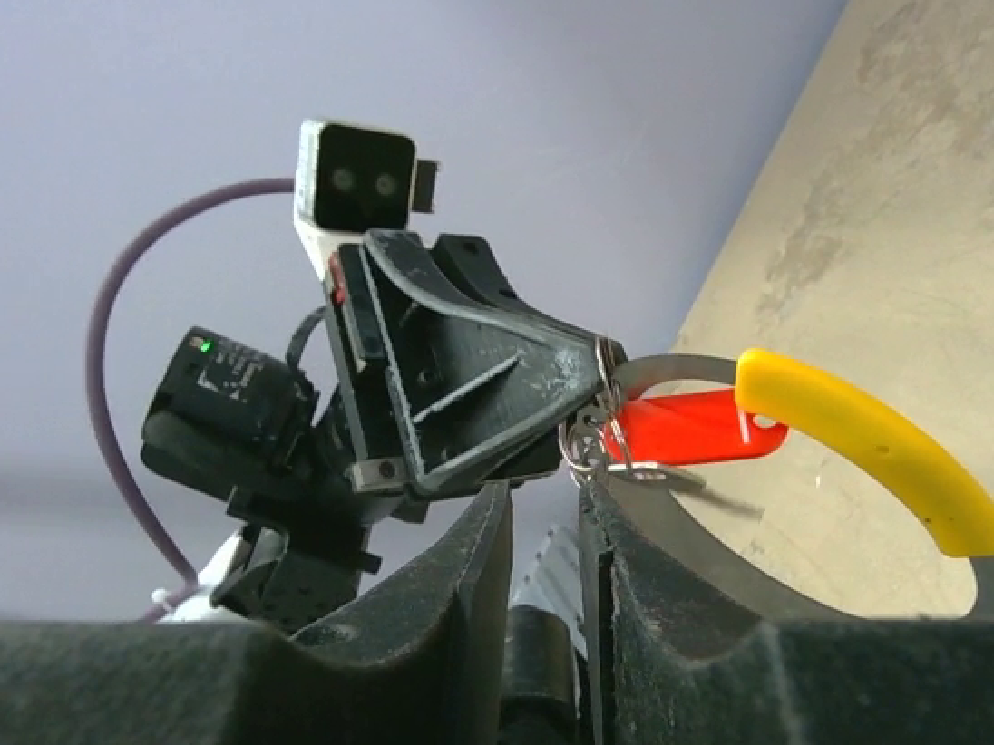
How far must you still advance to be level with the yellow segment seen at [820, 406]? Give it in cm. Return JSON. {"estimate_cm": 2.8}
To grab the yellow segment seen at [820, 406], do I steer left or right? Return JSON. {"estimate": "right"}
